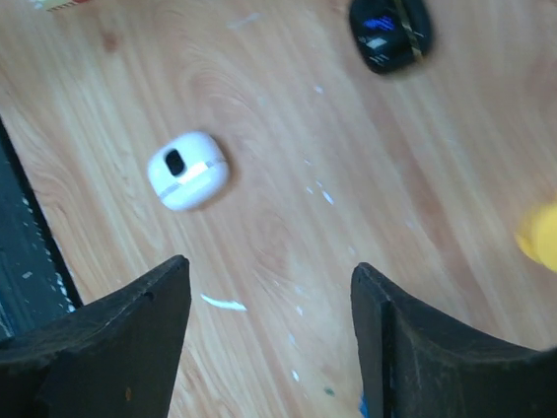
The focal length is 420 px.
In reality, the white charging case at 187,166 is 5.3 centimetres wide.
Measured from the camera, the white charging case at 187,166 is 27.7 centimetres away.
